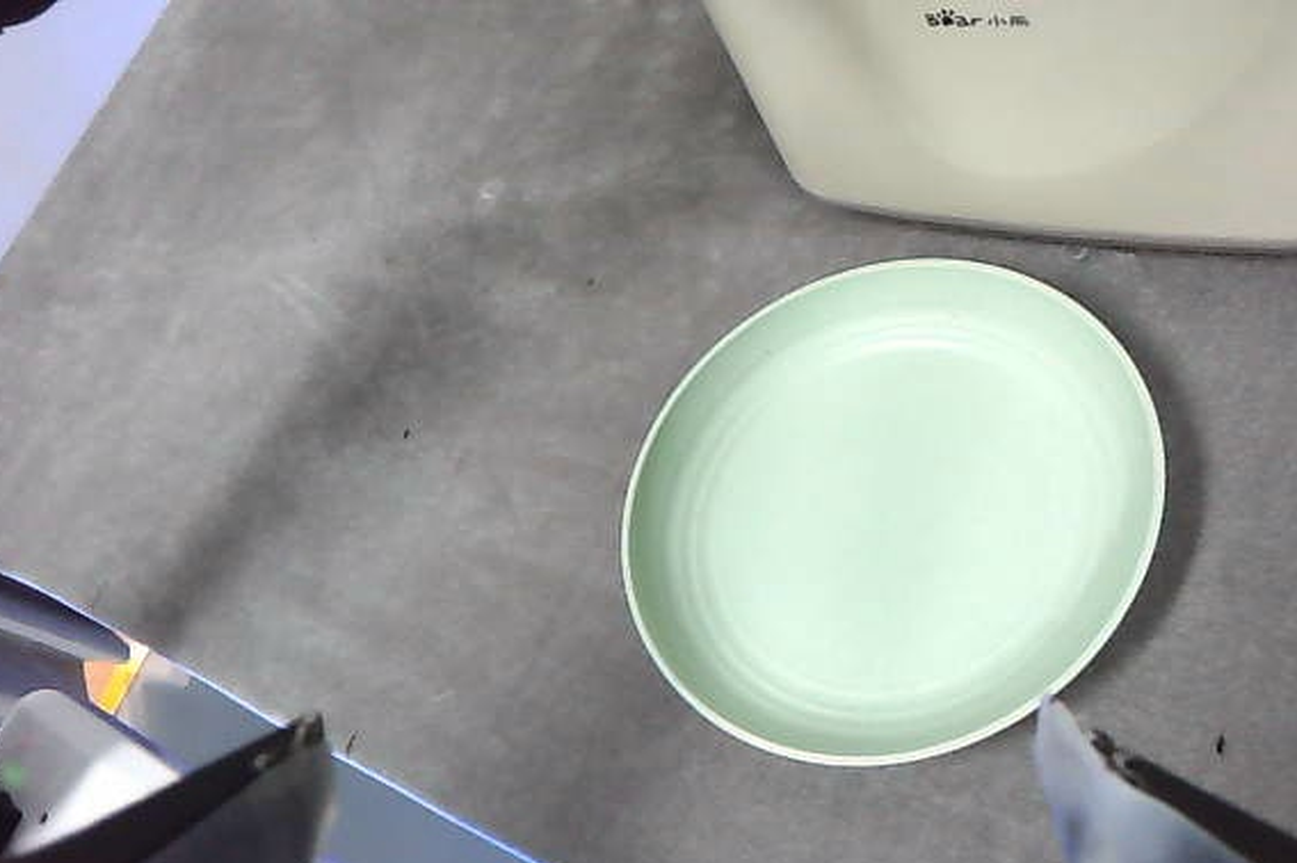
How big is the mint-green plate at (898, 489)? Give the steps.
Actual size: about 19.5 cm
Opposite edges: (642, 638), (1143, 387)
Size in the image = sqrt((1143 - 642)^2 + (638 - 387)^2) = 560 px
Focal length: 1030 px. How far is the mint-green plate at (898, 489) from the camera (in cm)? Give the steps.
Distance from the camera = focal length * actual size / size in the image = 1030 * 19.5 / 560 = 35.9 cm
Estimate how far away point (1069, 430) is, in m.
0.367
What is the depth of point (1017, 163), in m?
0.359
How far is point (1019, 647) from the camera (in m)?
0.345
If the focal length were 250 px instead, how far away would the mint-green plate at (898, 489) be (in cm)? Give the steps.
Distance from the camera = focal length * actual size / size in the image = 250 * 19.5 / 560 = 8.7 cm
